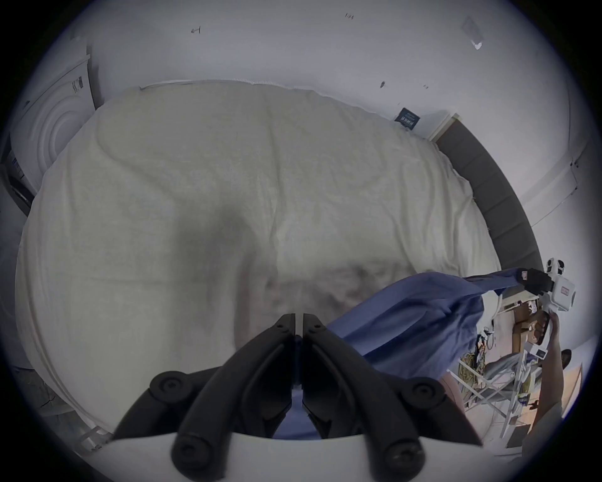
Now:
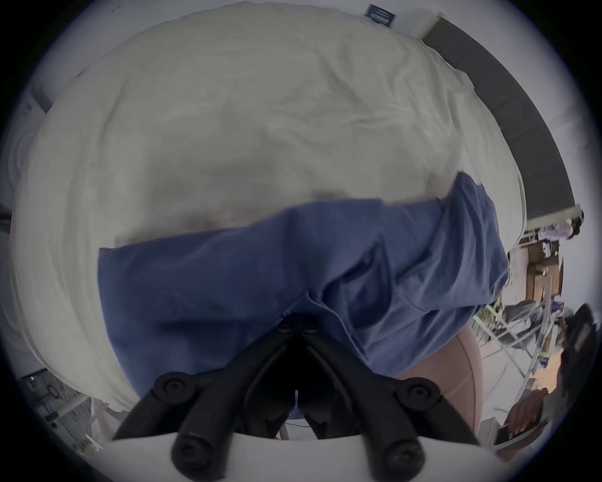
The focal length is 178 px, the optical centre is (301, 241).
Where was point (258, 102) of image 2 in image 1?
[380, 280]
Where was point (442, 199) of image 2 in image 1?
[440, 318]
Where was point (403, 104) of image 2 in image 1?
[430, 260]
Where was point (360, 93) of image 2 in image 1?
[414, 263]
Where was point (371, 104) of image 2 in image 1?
[418, 271]
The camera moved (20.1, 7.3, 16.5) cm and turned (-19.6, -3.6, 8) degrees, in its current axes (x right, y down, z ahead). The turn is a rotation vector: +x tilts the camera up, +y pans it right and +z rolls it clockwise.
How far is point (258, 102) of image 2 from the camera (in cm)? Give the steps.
Match in image 1: (380, 280)
Lens distortion: too large to triangulate
Depth by eye ≈ 12.5 cm
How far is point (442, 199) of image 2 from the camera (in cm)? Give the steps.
Match in image 1: (440, 318)
Lens distortion: too large to triangulate
Depth by eye ≈ 16.2 cm
